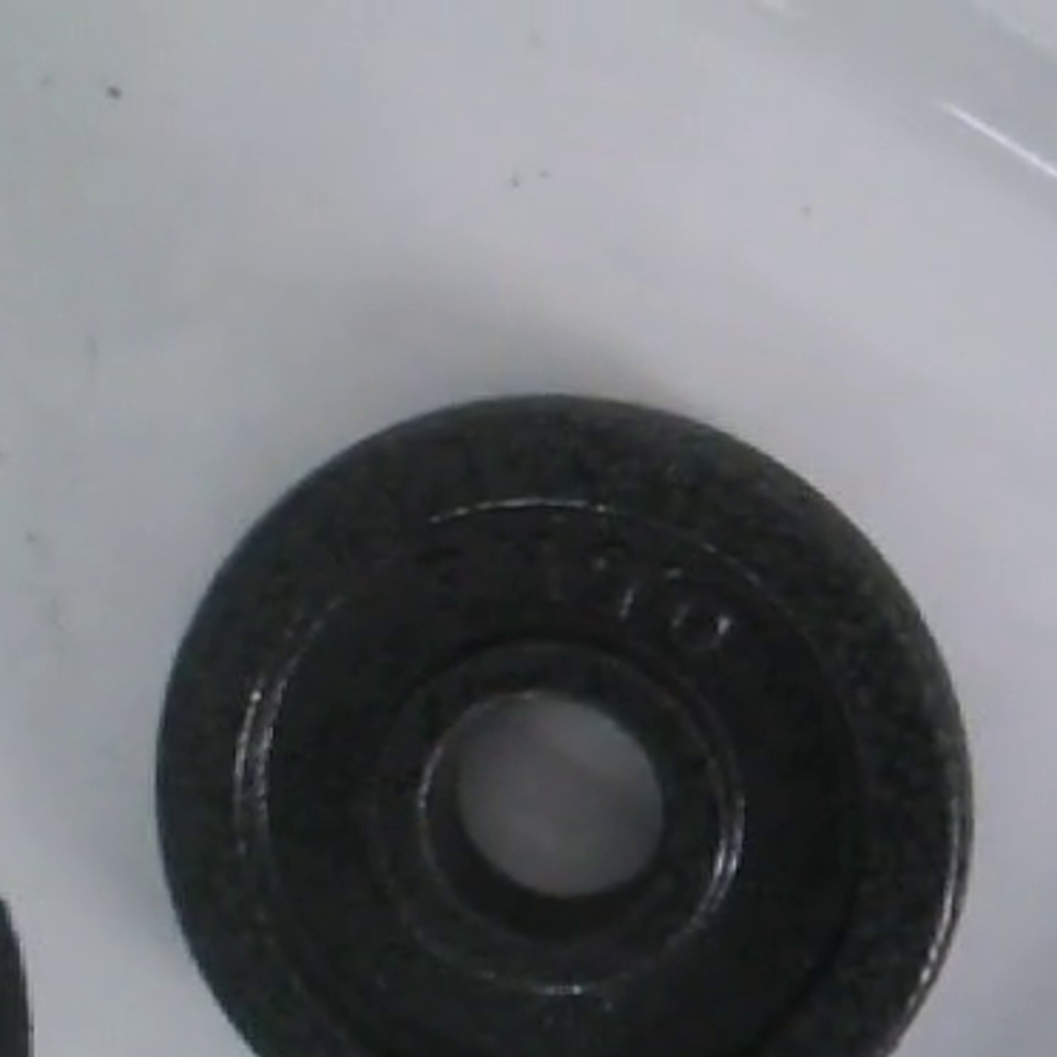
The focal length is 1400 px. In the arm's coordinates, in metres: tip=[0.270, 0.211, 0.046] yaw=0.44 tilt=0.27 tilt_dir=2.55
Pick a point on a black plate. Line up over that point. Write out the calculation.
Black plate: pixel (558, 799)
Spot straight below the gripper: (669, 862)
Gap right in the picture ≈ -0.015 m
Gap up in the picture ≈ 0.004 m
Picture right, in the arm's axes = (cos(yaw), sin(yaw)) = (cos(0.44), sin(0.44)) = (0.905, 0.426)
Picture up, in the arm's axes = (-sin(yaw), cos(yaw)) = (-0.426, 0.905)
Move = gap right × picture right + gap up × picture up = -0.015 × (0.905, 0.426) + 0.004 × (-0.426, 0.905) = (-0.015, -0.003) m
Goal = tip + move = (0.270, 0.211) + (-0.015, -0.003) = (0.255, 0.208) m
Length of the move = √((-0.015)² + (-0.003)²) = 0.015 m
Lined up before the move (within 0.02 m)? 0.015 < 0.02, so yes
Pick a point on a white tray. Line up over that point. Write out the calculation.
White tray: pixel (72, 316)
Spot straight below the gripper: (669, 862)
Gap right in the picture ≈ -0.078 m
Gap up in the picture ≈ 0.060 m
Picture right, in the arm's axes = (cos(yaw), sin(yaw)) = (cos(0.44), sin(0.44)) = (0.905, 0.426)
Picture up, in the arm's axes = (-sin(yaw), cos(yaw)) = (-0.426, 0.905)
Move = gap right × picture right + gap up × picture up = -0.078 × (0.905, 0.426) + 0.060 × (-0.426, 0.905) = (-0.096, 0.021) m
Goal = tip + move = (0.270, 0.211) + (-0.096, 0.021) = (0.174, 0.232) m
Length of the move = √((-0.096)² + 0.021²) = 0.098 m
Lined up before the move (within 0.02 m)? 0.098 ≥ 0.02, so no
